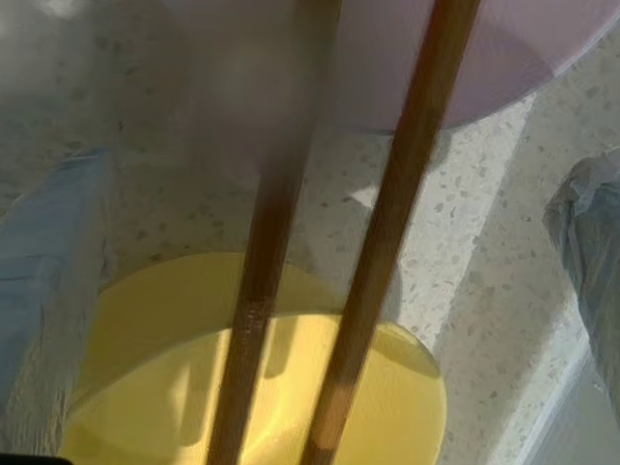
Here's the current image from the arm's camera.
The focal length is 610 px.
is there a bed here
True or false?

false

At which pixel can you see a yellow-green bowl, and how far away, in inches?

(148, 402), 7.0 inches

